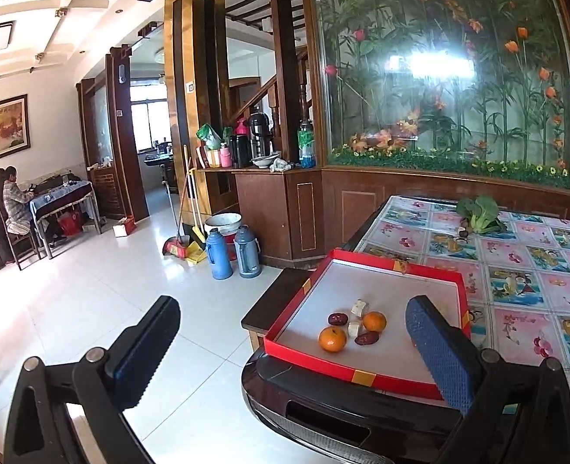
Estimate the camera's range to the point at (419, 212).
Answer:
0.74m
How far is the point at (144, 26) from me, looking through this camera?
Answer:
2.04m
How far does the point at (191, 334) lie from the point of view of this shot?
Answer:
1.33m
